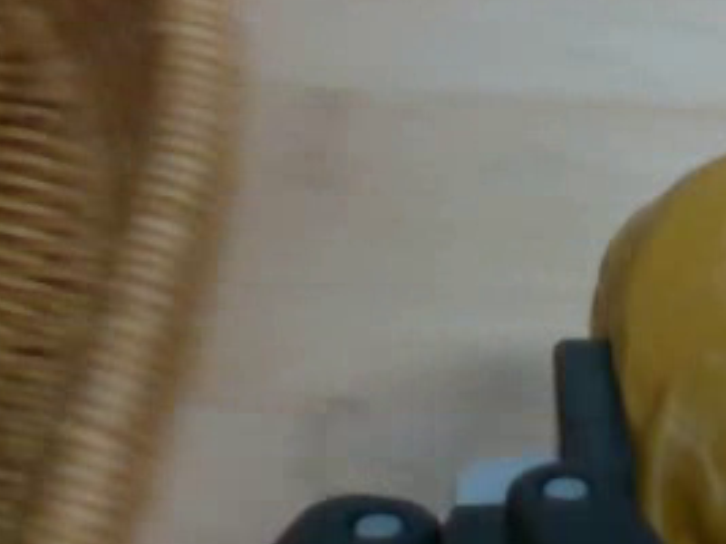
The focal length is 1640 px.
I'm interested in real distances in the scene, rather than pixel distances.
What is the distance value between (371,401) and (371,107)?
0.06m

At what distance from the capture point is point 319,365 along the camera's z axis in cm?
30.9

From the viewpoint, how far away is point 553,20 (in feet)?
1.08

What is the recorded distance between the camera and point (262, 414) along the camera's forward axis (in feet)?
1.01

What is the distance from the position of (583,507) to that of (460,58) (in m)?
0.20

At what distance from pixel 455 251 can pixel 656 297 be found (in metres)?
0.14

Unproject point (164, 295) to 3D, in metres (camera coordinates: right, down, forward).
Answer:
(-0.030, 0.003, 0.253)

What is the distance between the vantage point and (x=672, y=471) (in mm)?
163

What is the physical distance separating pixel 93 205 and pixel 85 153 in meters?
0.01

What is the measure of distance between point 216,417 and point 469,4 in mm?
99

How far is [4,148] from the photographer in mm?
323

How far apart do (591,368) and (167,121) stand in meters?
0.11

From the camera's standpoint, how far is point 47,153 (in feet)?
1.05

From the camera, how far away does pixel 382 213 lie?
1.047 feet

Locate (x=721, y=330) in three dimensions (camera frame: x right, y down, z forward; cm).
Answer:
(3.8, 0.6, 17.2)

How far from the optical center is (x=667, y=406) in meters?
0.17

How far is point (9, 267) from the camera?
31.3cm

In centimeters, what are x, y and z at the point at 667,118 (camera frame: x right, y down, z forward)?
(5.9, -3.0, 31.6)
